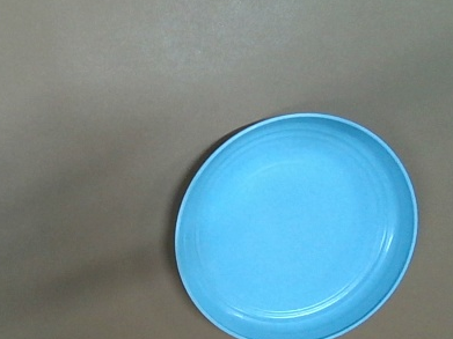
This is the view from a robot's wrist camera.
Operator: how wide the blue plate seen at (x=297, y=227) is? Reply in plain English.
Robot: The blue plate seen at (x=297, y=227) has a width of 19.7 cm.
